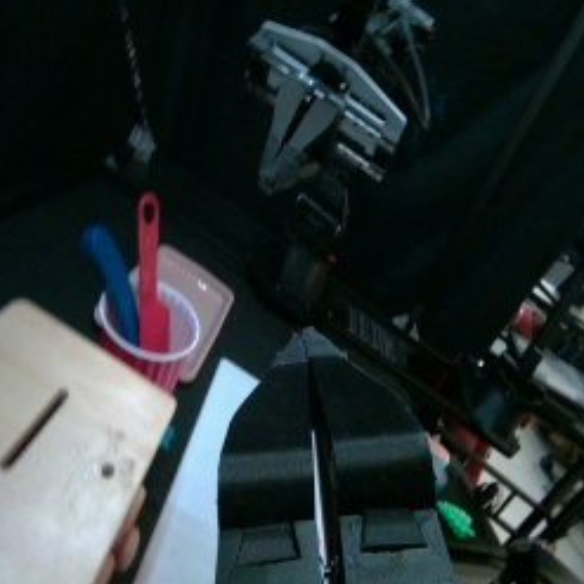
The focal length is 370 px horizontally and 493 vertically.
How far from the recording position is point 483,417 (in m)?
0.61

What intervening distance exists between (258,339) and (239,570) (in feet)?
1.55

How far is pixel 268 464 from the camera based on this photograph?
0.07 m

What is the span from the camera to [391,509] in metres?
0.07

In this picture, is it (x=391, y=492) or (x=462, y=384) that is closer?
(x=391, y=492)

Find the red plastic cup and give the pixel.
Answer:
(161, 370)

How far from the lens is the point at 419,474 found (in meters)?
0.07

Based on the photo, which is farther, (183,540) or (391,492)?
(183,540)

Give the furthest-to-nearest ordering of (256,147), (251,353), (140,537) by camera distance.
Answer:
1. (256,147)
2. (251,353)
3. (140,537)

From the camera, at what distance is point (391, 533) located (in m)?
0.07

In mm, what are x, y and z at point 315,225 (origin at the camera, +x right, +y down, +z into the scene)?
(37, -77, 575)

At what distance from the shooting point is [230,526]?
7.1 cm

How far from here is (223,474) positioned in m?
0.07

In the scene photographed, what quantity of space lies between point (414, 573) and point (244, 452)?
36mm

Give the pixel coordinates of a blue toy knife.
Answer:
(105, 254)

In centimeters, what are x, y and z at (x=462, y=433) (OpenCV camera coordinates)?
(30.2, 18.9, 64.9)

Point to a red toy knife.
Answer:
(145, 235)

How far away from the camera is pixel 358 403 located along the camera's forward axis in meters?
0.09

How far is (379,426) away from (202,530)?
39 millimetres

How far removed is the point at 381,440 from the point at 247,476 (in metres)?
0.03
